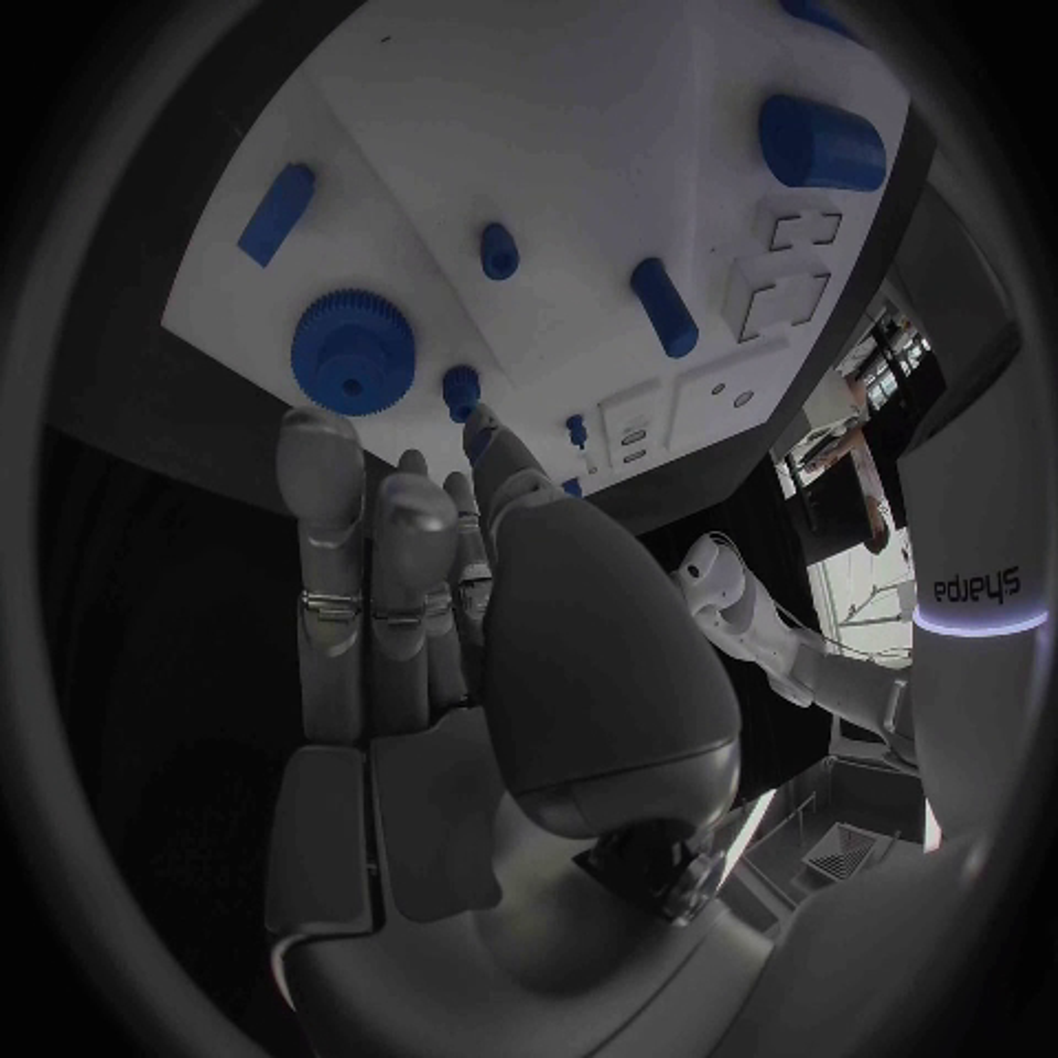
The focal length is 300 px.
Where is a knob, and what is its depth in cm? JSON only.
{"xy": [353, 355], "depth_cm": 10.5}
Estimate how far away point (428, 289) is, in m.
0.11
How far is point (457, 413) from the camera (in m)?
0.15
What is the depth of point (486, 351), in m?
0.15
